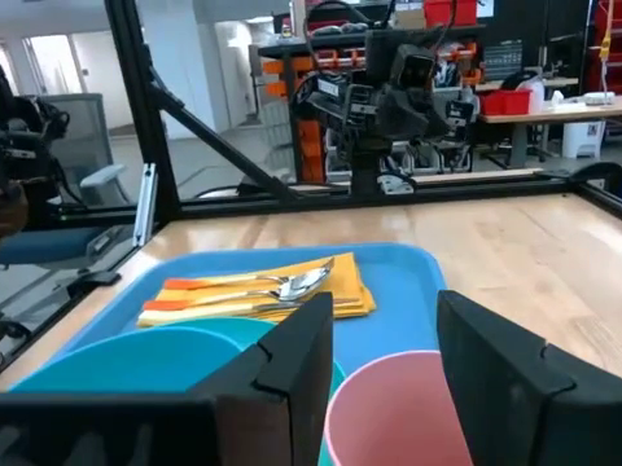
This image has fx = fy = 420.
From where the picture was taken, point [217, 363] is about 35.2cm away.
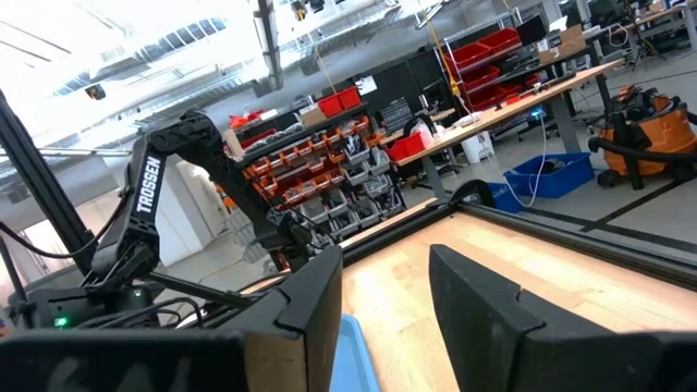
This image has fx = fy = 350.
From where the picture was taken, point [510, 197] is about 260.4cm away.
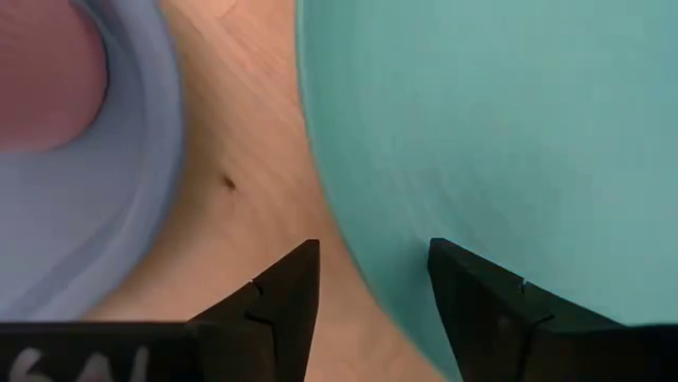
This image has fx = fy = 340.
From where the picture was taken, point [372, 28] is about 10.5cm away.
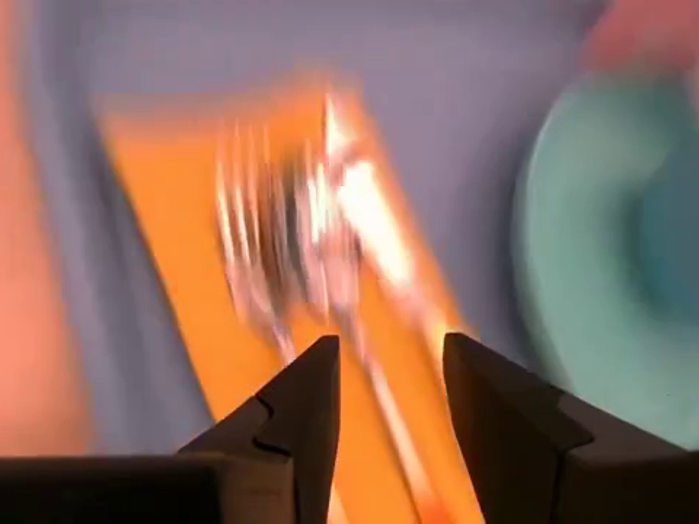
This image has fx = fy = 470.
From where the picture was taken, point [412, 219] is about 24.2cm away.
